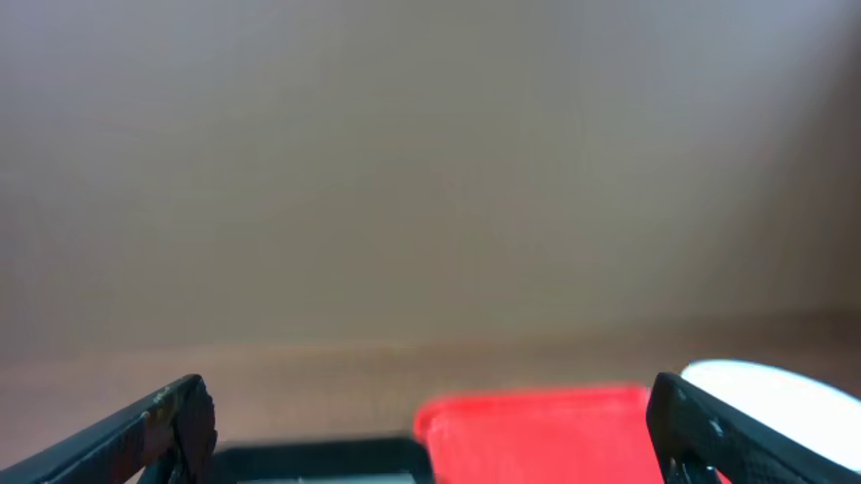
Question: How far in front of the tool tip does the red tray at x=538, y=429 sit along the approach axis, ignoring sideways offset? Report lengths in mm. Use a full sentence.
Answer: The axial distance from the jaws to the red tray at x=538, y=429 is 254 mm.

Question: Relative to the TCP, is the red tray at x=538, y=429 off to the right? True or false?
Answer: True

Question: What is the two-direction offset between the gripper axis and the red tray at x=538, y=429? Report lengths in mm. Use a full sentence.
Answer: To center the red tray at x=538, y=429 on the tool axis, the gripper moves 113 mm right and 306 mm down.

